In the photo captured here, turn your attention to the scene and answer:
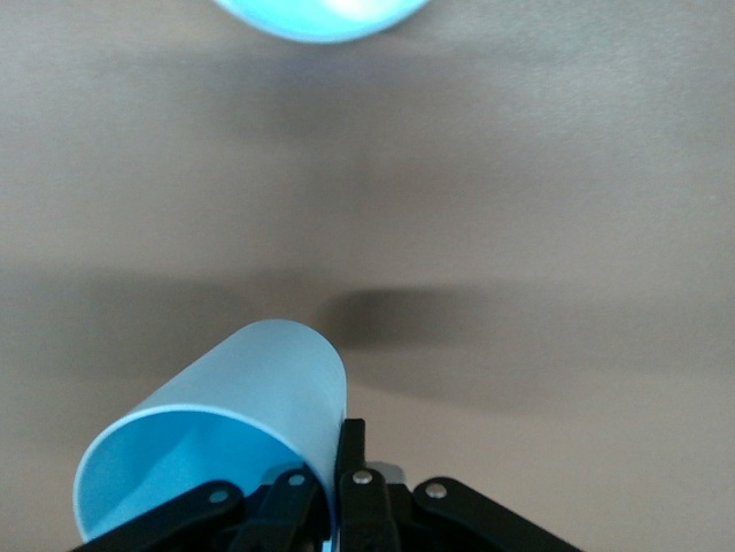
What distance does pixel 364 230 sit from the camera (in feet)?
0.67

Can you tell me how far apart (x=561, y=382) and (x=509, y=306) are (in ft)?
0.17

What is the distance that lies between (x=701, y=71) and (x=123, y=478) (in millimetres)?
247

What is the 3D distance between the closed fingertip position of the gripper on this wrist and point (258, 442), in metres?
0.04

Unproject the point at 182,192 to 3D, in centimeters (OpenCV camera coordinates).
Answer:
(-8.9, -4.0, 20.8)

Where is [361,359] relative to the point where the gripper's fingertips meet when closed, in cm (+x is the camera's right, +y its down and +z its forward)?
(0.6, -1.7, 6.9)

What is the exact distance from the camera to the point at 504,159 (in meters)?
0.18

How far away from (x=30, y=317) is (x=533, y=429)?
0.29 metres

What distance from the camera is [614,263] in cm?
19.6

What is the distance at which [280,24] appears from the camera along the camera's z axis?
0.551 ft

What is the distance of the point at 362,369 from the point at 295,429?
119 millimetres

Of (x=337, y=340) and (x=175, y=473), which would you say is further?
(x=337, y=340)

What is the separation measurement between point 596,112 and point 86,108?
0.22 metres

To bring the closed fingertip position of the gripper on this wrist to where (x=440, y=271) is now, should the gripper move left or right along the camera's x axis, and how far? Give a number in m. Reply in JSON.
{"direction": "right", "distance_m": 0.043}

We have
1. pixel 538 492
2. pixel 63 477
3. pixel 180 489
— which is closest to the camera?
pixel 180 489

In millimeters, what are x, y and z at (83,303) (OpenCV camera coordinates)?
(-157, 14, 242)

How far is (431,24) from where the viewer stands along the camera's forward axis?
169 mm

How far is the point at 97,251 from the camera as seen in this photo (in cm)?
22.7

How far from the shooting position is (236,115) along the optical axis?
0.19 metres

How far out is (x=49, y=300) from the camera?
244 millimetres

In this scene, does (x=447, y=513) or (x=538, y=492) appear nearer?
(x=447, y=513)

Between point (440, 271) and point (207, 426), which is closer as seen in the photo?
point (207, 426)

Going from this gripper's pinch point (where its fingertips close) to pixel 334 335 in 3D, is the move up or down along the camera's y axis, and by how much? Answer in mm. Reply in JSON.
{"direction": "up", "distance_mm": 30}

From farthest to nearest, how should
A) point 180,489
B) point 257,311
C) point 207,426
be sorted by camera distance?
point 257,311 → point 207,426 → point 180,489

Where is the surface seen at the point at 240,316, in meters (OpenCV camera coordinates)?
(-0.068, 0.020, 0.232)

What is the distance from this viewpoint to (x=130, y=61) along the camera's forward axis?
7.39 inches

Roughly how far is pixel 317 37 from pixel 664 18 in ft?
0.42
